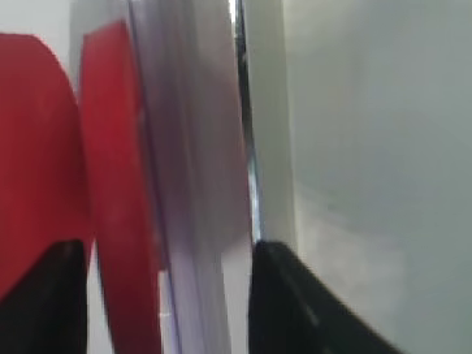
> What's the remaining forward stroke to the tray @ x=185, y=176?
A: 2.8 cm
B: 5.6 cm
B
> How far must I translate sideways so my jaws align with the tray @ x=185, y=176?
right: 0.6 cm
